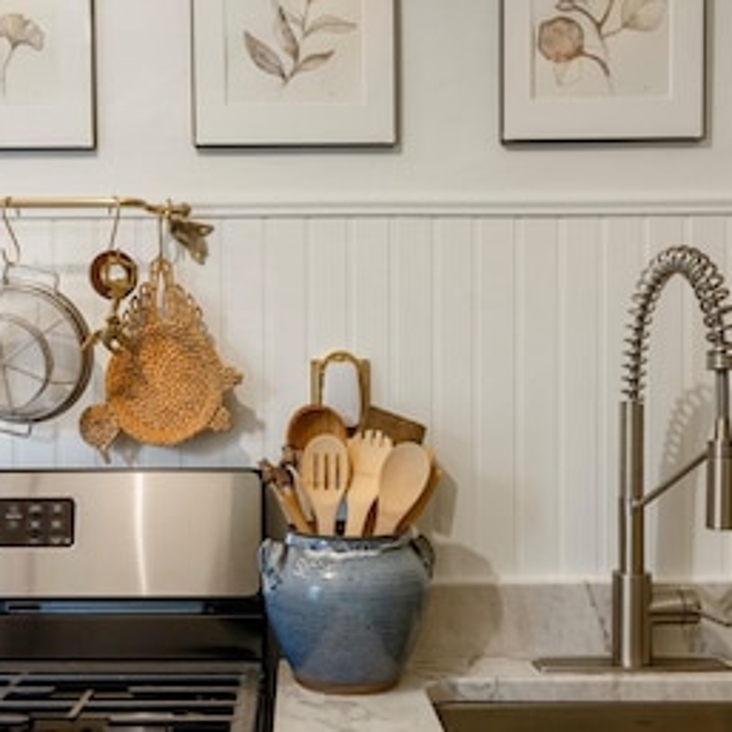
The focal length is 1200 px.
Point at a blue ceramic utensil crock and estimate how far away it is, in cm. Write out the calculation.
Location: (346, 605)
Opposite edges: (266, 608), (422, 605)
Apparent span = sqrt((422 - 266)^2 + (608 - 605)^2) = 156 px
Physical span ≈ 17.4 cm
Distance = focal length * physical span / apparent span = 1200 * 17.4 / 156 = 133.8 cm
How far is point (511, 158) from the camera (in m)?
1.554
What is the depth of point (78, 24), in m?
1.540
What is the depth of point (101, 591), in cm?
146.0
